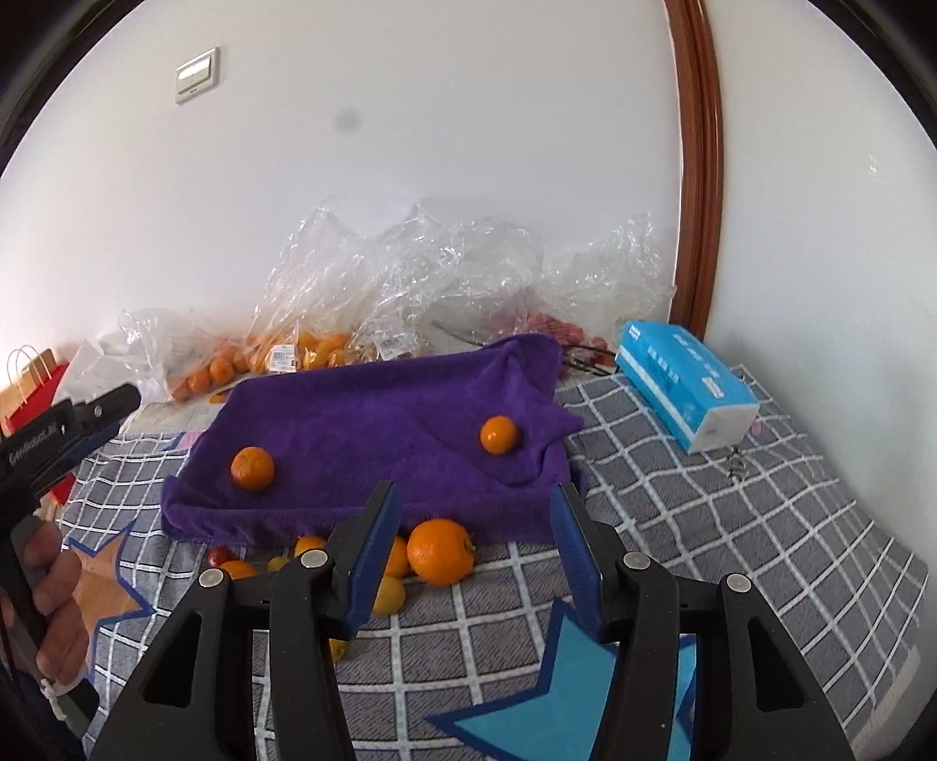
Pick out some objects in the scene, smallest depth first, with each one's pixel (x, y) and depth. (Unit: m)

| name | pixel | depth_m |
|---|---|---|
| orange fruit | [237, 569] | 0.187 |
| red round fruit | [217, 555] | 0.200 |
| orange fruit | [440, 551] | 0.201 |
| orange fruit | [397, 565] | 0.208 |
| orange fruit | [305, 543] | 0.213 |
| orange fruit | [253, 469] | 0.263 |
| blue tissue pack | [698, 400] | 0.267 |
| orange fruit | [499, 435] | 0.297 |
| purple towel | [330, 435] | 0.337 |
| clear plastic bag | [423, 255] | 0.367 |
| clear plastic bag | [489, 296] | 0.387 |
| orange fruit | [181, 392] | 0.396 |
| orange fruit | [199, 381] | 0.417 |
| clear plastic bag | [325, 280] | 0.435 |
| orange fruit | [221, 370] | 0.435 |
| orange fruit | [239, 361] | 0.460 |
| clear plastic bag | [588, 295] | 0.463 |

